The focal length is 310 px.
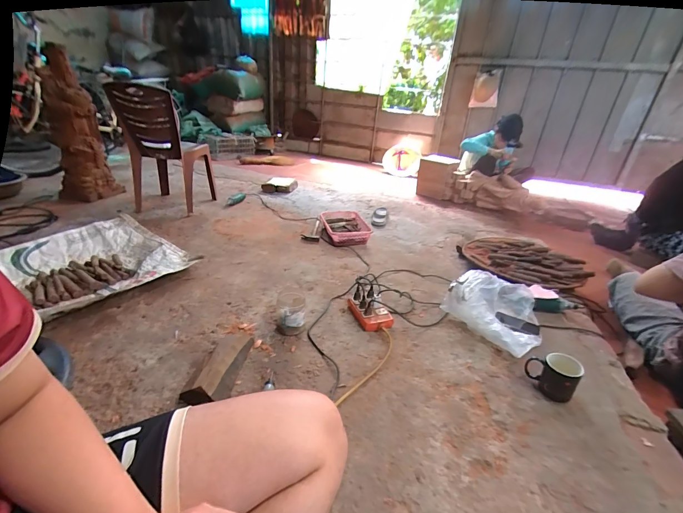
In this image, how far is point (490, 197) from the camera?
2.122 metres

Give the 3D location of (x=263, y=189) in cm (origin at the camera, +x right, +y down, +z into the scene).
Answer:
(-50.0, -43.1, 202.2)

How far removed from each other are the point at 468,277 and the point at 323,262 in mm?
610

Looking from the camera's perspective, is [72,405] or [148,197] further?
[148,197]

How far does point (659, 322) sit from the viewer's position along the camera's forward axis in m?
0.994

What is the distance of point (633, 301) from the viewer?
1.078 metres

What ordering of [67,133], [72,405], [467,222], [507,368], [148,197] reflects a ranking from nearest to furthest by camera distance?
[72,405] → [507,368] → [67,133] → [148,197] → [467,222]

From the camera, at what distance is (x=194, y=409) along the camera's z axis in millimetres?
472

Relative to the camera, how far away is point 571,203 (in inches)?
91.75

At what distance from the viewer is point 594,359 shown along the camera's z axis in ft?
2.975

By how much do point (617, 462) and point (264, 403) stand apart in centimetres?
74.6

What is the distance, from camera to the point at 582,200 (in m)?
2.319

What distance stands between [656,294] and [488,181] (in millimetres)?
1321

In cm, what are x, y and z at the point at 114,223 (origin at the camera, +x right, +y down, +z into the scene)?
(-88.3, -12.9, 122.5)

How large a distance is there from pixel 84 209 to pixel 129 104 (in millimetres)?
562

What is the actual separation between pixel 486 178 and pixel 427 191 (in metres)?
0.420

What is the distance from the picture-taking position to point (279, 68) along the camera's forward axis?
84.89 inches

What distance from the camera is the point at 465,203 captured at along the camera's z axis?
88.38 inches

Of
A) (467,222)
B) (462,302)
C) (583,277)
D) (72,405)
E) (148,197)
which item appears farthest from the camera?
(467,222)

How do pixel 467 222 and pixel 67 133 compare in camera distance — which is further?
pixel 467 222

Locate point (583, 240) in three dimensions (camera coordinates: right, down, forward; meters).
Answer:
(1.374, -0.093, 1.776)

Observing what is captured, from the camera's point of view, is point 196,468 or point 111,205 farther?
point 111,205

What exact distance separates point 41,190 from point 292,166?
156.6 cm
